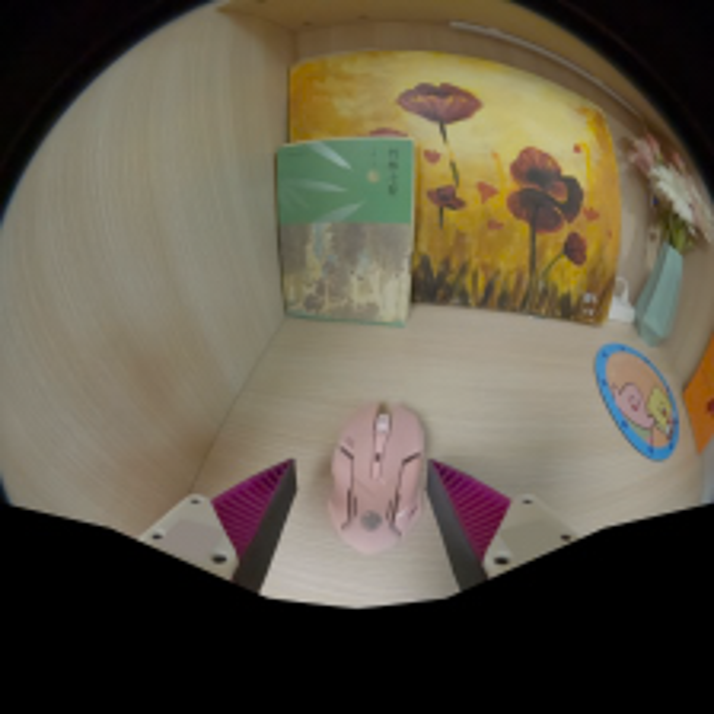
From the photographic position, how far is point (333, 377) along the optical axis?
0.966ft

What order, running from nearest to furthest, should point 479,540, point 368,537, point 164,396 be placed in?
1. point 479,540
2. point 368,537
3. point 164,396

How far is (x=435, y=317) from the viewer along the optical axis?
14.22 inches

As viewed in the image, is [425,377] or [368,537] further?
[425,377]

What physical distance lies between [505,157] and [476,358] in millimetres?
263

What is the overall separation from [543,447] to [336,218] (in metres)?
0.332

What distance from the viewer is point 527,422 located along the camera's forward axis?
0.230 meters

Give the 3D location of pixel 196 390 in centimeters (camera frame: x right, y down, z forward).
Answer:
(-14.4, 3.1, 21.8)

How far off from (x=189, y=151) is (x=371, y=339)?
0.946ft

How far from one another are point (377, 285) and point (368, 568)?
29.7cm

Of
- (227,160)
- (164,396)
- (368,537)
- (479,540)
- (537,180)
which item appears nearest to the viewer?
(479,540)

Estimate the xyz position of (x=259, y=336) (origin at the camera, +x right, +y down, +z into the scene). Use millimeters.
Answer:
(-119, -24, 325)

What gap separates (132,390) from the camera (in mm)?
145

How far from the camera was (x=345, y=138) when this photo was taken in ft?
0.832

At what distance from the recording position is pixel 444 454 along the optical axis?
21.8 cm

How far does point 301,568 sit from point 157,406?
16.2cm

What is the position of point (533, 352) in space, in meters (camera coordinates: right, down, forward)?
(0.219, -0.005, 0.298)

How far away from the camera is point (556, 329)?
1.069ft

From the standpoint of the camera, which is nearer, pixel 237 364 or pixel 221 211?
pixel 221 211

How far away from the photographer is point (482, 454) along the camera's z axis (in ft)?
0.699

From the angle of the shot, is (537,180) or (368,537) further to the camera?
(537,180)

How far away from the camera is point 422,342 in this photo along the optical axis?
0.326m

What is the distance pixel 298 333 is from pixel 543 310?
34.7 cm
